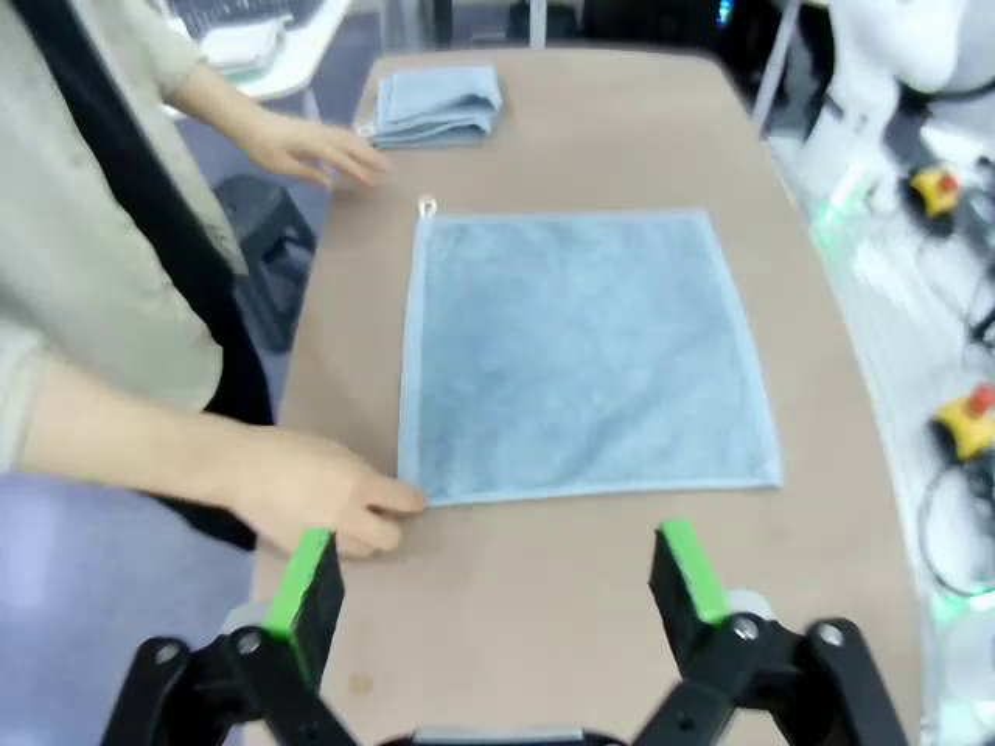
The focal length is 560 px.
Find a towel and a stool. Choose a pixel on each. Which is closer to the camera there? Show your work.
Towel: at (582, 356), depth ~ 52.9 cm
Stool: at (268, 221), depth ~ 131.1 cm
Comparison: 52.9 < 131.1
Answer: towel
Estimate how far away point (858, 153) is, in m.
0.720
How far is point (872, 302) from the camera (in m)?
0.723
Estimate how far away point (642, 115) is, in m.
0.733
